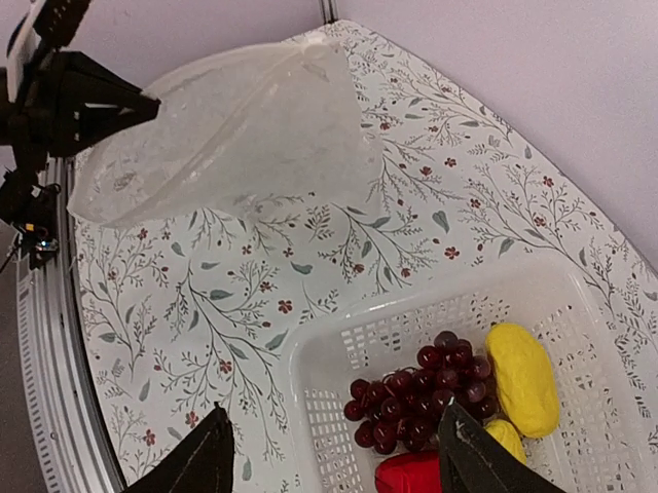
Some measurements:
Check which is nearer my gripper tips — the red pepper or the basket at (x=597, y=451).
The red pepper.
